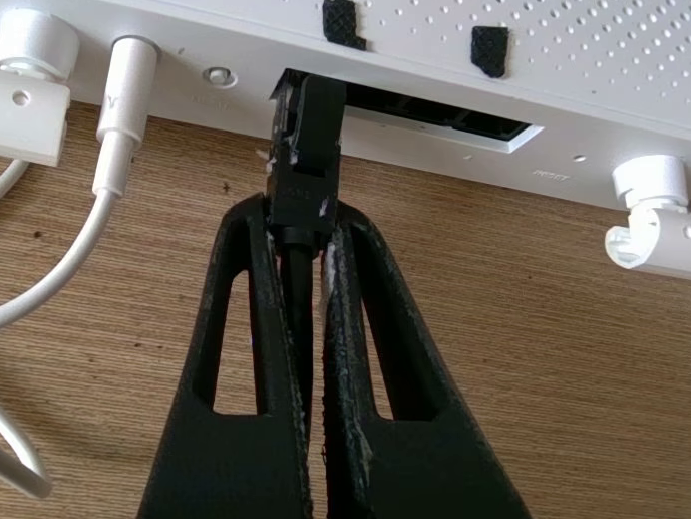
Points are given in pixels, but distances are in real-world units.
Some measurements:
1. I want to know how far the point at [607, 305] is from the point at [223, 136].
104 mm.
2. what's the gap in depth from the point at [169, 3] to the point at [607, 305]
71 mm.
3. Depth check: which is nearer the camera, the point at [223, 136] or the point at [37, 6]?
The point at [37, 6].
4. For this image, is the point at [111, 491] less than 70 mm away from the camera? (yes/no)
No.
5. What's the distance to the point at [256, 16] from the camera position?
109 mm.
